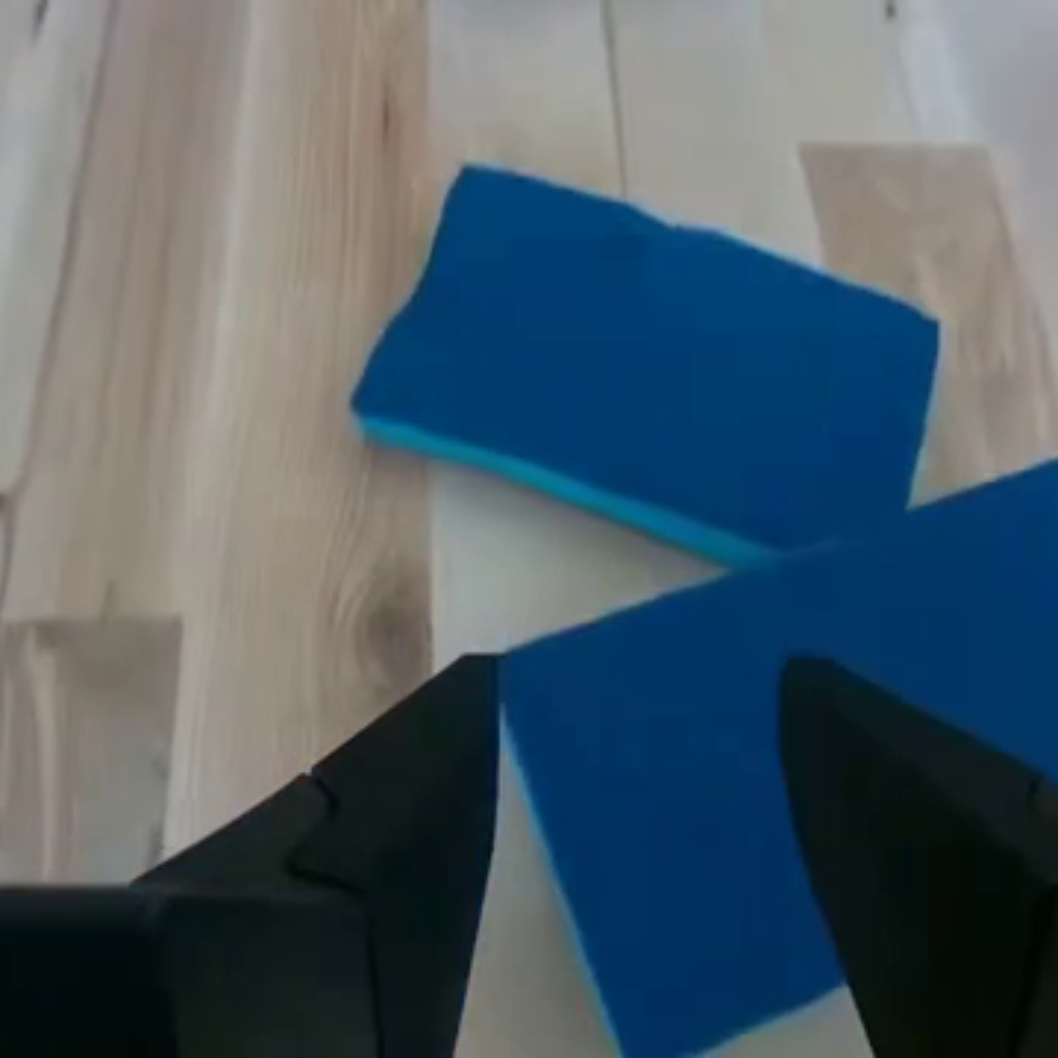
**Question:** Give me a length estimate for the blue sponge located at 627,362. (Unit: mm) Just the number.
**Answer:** 101

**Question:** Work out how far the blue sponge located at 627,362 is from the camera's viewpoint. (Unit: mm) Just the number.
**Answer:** 182

